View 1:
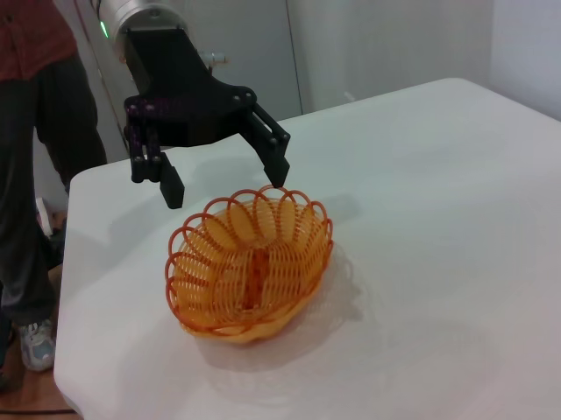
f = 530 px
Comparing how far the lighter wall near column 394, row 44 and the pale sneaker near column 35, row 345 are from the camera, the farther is the pale sneaker.
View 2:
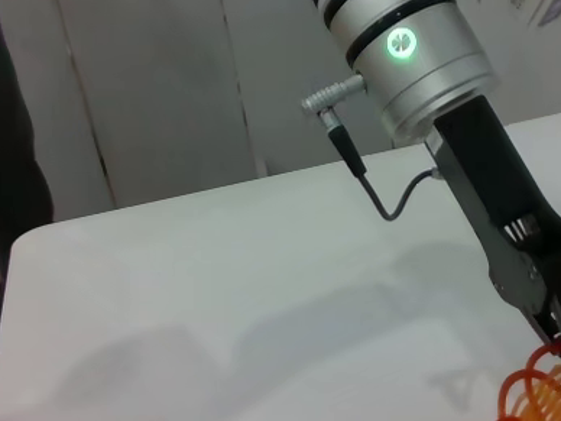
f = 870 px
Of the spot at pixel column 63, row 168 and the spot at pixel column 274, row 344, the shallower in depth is the spot at pixel column 274, row 344.
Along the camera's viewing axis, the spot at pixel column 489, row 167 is 37.5 cm out.
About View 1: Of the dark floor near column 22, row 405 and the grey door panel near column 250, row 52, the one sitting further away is the grey door panel.
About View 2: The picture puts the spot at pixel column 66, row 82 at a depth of 201.5 cm.
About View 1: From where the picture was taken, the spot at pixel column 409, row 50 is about 105.2 cm away.
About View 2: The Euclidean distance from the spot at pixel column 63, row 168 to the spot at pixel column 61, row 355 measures 159.6 cm.
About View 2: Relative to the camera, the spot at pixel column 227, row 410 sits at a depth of 51.3 cm.
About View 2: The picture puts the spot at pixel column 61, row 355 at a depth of 58.5 cm.
